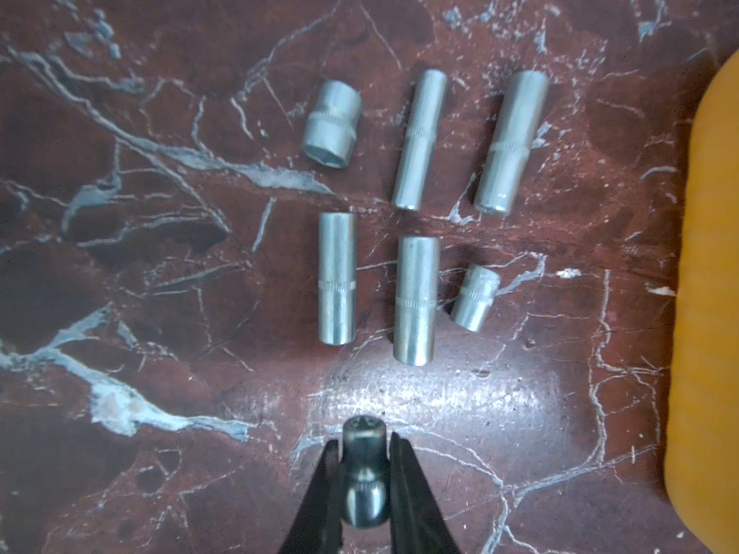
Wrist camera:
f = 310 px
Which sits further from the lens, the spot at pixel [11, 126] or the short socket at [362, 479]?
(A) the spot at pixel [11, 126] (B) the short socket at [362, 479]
(A) the spot at pixel [11, 126]
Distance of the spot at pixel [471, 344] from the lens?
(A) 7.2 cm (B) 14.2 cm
(B) 14.2 cm
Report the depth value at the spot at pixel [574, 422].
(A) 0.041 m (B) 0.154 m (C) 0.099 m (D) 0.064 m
(B) 0.154 m
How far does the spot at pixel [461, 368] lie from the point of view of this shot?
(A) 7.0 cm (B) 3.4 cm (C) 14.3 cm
(C) 14.3 cm
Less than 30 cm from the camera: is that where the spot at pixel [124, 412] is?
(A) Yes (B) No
(A) Yes
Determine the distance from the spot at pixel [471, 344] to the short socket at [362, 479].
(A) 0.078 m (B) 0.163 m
(A) 0.078 m
